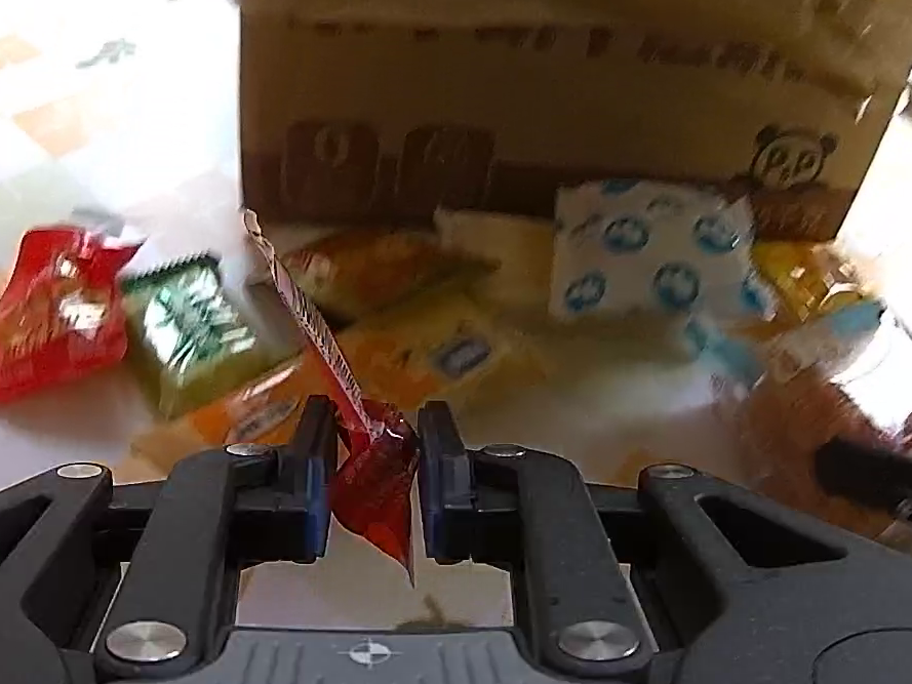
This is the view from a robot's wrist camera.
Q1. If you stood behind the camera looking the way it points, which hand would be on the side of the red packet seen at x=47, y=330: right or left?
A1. Left

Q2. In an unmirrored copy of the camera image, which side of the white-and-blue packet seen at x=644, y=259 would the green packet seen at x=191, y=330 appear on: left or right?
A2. Left

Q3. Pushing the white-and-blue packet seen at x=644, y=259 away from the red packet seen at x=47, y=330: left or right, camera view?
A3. Right

